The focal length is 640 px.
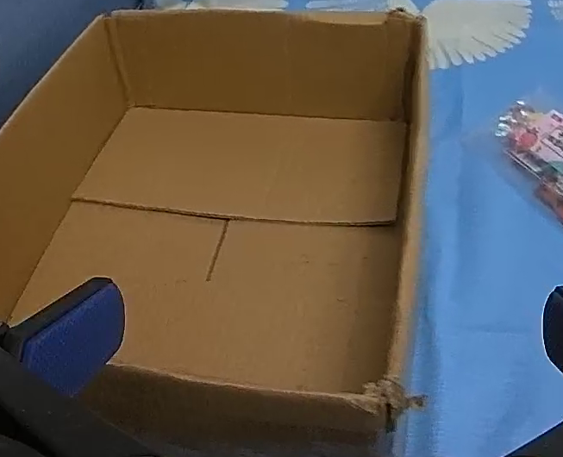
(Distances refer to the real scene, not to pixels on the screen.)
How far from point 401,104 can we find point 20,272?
0.338 m

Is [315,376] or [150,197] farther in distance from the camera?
[150,197]

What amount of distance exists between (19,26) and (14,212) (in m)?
0.223

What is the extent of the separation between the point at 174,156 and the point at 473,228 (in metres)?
0.255

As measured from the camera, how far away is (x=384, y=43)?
502mm

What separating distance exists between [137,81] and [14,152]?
0.580 ft

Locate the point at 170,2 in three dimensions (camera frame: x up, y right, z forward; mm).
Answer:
(288, -148, 791)

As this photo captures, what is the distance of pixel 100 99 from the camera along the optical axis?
55.1 centimetres

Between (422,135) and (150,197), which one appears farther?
(150,197)

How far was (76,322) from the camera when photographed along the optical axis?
0.389ft

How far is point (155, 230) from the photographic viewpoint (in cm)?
48.6

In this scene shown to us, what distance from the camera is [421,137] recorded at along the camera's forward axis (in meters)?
0.374

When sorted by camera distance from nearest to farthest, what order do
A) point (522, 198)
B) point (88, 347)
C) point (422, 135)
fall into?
point (88, 347), point (422, 135), point (522, 198)

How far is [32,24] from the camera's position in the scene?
22.51 inches

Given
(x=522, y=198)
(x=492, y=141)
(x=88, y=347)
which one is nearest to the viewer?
(x=88, y=347)

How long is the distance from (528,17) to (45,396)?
733 mm

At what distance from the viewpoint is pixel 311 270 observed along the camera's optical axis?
445 millimetres

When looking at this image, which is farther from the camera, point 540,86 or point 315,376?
point 540,86

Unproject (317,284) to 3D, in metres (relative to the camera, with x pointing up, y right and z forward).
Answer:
(-0.038, 0.024, 0.434)

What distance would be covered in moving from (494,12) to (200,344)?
52.8cm

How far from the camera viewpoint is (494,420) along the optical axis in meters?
0.371

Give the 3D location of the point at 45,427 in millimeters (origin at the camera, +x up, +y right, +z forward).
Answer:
(-24, -28, 70)

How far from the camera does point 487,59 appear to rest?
2.129 feet
